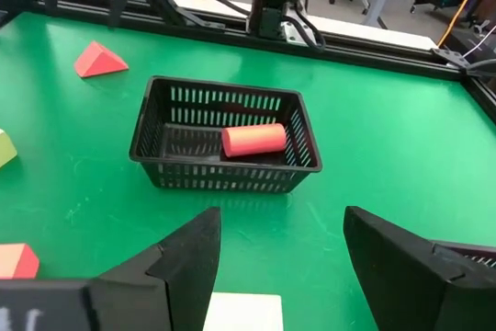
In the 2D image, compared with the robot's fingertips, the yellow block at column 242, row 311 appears lower.
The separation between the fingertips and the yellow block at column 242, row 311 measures 4 in.
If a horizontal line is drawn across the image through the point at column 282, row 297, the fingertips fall above it.
